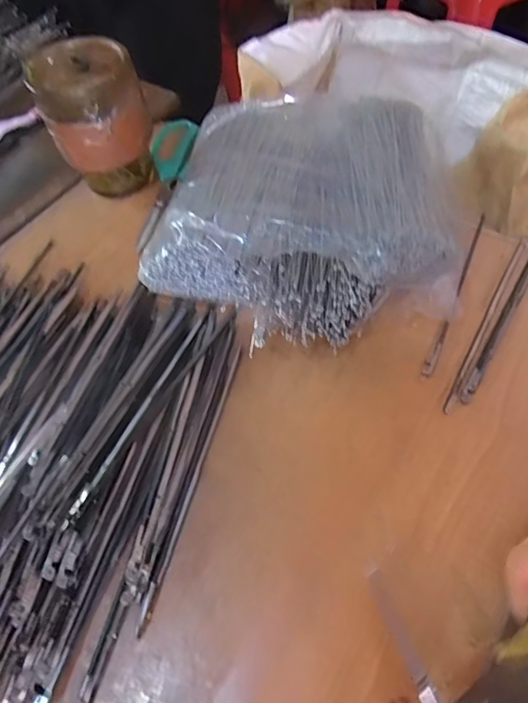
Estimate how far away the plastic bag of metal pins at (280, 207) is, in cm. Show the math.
Opposite edges: (140, 255), (458, 255)
Actual size ≈ 25.1 cm
Size in the image = 458 - 140 = 318 px
Focal length ≈ 450 px
Depth = focal length · actual size / size in the image = 450 · 25.1 / 318 = 35.5 cm
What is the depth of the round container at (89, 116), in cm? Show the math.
Opposite edges: (63, 40), (130, 195)
Actual size ≈ 15.1 cm
Size in the image = √((130 - 63)² + (195 - 40)²) = 169 px
Depth = focal length · actual size / size in the image = 450 · 15.1 / 169 = 40.2 cm
